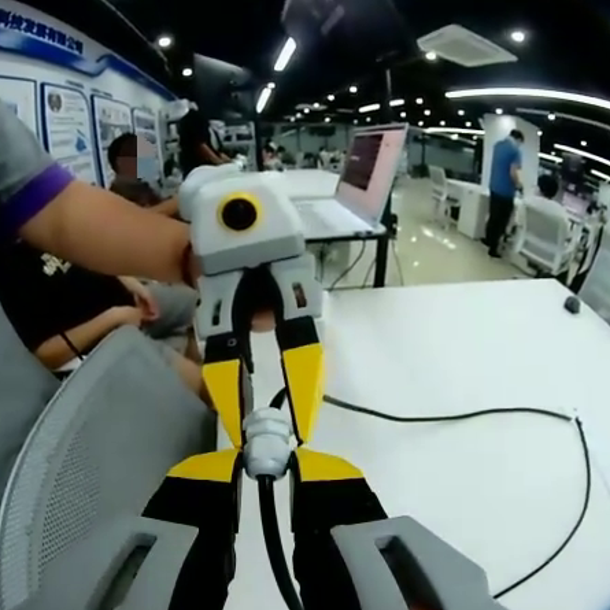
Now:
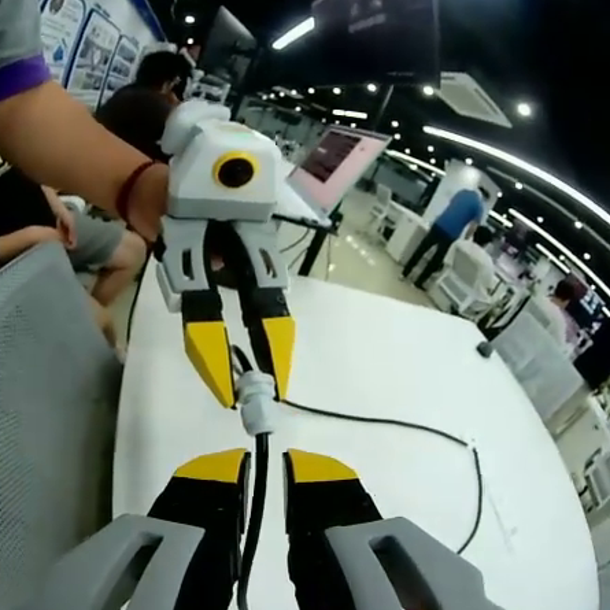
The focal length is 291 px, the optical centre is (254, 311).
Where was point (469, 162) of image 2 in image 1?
[499, 112]
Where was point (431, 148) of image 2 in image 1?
[461, 112]
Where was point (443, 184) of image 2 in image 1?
[486, 143]
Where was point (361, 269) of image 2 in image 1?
[442, 257]
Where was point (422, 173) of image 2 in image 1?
[465, 139]
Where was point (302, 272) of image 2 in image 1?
[377, 283]
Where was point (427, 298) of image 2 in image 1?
[514, 267]
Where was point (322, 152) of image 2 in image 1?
[356, 160]
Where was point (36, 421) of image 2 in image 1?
[138, 478]
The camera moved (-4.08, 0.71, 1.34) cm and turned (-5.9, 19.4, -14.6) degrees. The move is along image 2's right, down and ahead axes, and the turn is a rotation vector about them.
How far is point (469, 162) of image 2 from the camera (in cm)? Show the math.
In image 1: (499, 112)
Lens distortion: too large to triangulate
Estimated depth: about 401.5 cm
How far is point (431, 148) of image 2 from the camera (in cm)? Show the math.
In image 1: (461, 112)
Lens distortion: too large to triangulate
Estimated depth: about 450.7 cm
